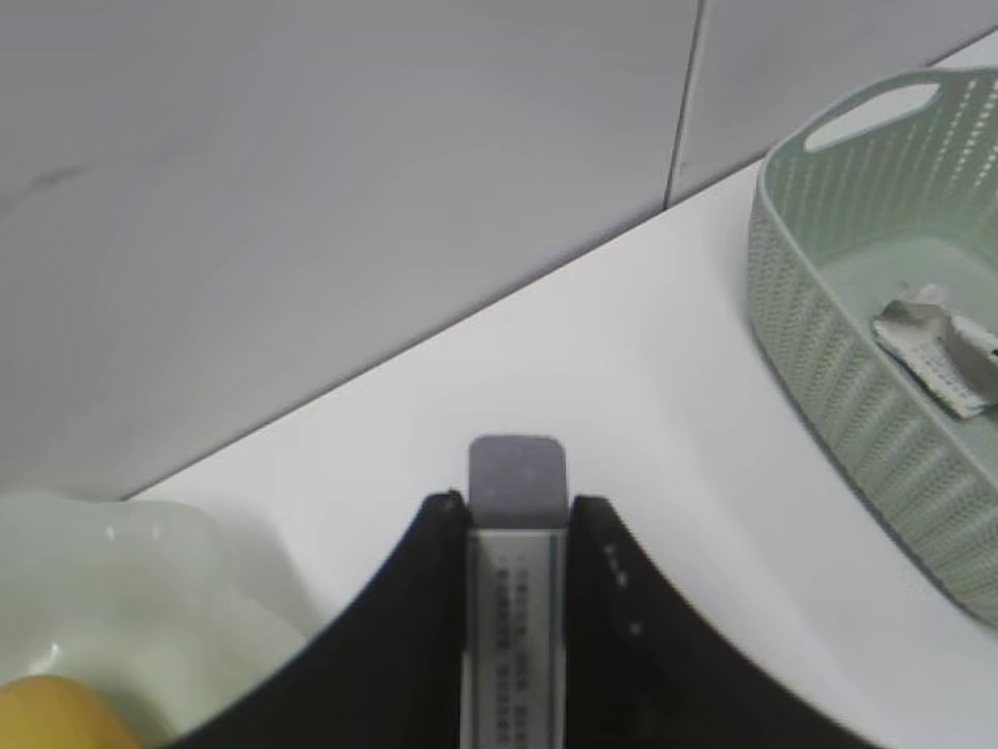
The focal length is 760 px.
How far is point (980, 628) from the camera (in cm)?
29.4
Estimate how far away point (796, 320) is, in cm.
30.1
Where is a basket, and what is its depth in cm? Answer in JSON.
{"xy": [884, 209], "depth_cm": 37.4}
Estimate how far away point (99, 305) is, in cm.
25.7
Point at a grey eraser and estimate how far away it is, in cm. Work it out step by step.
Location: (518, 492)
Endpoints: (470, 482), (566, 482)
Span in pixels = 566 − 470 = 96 px
Actual span ≈ 1.5 cm
Distance = focal length × actual span ÷ span in pixels = 760 × 1.5 ÷ 96 = 11.9 cm
